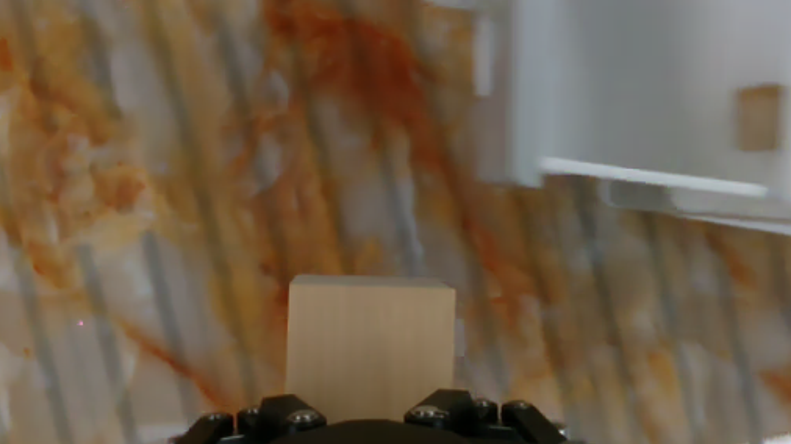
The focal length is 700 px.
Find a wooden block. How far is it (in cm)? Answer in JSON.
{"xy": [762, 100], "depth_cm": 30.1}
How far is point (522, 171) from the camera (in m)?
0.277
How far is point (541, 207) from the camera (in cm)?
46.4
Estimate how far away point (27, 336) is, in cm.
44.6
